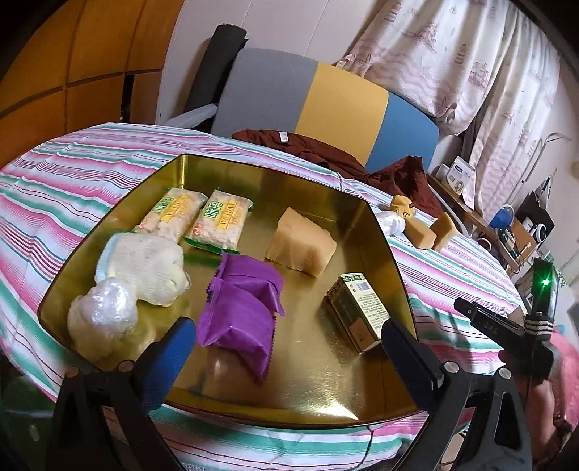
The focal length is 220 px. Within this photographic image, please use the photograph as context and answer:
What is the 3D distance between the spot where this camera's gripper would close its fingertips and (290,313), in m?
0.071

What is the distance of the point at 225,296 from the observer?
0.462ft

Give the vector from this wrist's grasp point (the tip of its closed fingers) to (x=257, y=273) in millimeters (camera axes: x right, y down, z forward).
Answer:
(-23, -19, 41)

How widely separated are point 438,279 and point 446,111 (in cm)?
110.3

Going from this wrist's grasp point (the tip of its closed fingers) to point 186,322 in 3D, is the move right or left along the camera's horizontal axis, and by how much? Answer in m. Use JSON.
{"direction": "left", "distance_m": 0.049}

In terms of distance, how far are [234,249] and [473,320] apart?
28.6 cm

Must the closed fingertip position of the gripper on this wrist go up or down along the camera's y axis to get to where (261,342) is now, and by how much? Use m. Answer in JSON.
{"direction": "down", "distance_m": 0.019}

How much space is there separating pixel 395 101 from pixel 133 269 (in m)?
1.218

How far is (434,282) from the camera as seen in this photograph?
31.5 centimetres

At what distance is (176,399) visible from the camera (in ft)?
0.376

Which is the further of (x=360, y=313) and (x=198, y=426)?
(x=360, y=313)

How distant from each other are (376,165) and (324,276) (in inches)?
37.49

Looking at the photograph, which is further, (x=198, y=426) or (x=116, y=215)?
(x=116, y=215)

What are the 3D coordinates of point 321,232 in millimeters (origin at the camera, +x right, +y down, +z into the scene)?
(38, -24, 251)

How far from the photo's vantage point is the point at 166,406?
10.9cm

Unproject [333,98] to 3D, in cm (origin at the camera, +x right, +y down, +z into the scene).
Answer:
(20.8, -69.8, 81.3)

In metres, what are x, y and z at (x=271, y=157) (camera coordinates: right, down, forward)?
(-0.035, -0.205, 0.445)

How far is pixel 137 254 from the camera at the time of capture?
0.136m

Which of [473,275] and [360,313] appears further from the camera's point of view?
[473,275]

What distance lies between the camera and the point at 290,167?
1.426 feet

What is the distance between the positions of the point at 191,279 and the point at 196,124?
2.378ft

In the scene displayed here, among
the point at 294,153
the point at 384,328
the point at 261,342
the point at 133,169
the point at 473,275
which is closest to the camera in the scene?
the point at 384,328

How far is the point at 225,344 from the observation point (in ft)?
0.416

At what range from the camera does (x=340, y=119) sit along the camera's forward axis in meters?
0.863

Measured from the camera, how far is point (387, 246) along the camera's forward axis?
0.229 metres

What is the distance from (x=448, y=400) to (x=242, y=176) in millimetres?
308

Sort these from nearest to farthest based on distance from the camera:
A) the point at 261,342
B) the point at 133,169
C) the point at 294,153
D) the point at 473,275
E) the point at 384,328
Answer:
the point at 384,328 < the point at 261,342 < the point at 133,169 < the point at 473,275 < the point at 294,153
